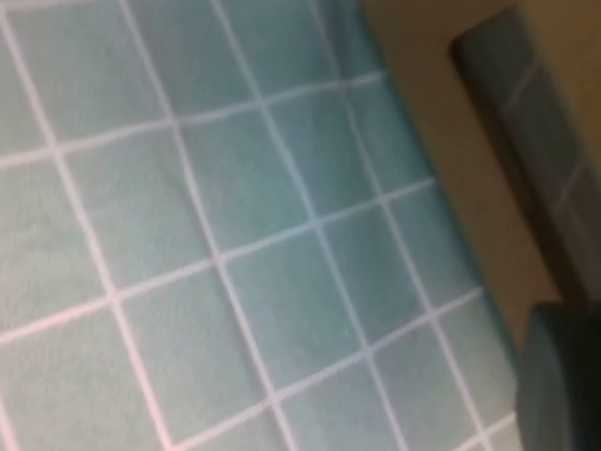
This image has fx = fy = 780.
The photo places pixel [250, 328] at a depth of 26.6 centimetres.
Of pixel [595, 415] and pixel [263, 195], the more distant from the viewpoint is pixel [263, 195].
In camera coordinates, pixel [82, 420] has a depth of 22.4 centimetres.
A string stretched from pixel [595, 415] to pixel [325, 297] would measure 21.0 centimetres.
Between pixel [109, 319] and pixel [325, 297], the lens is nearest to pixel [109, 319].
The real-world distance between pixel [263, 195] and pixel [82, 420] is approximately 10.3 centimetres.
In this image, the depth of pixel [232, 122] is roughly 28.7 centimetres.
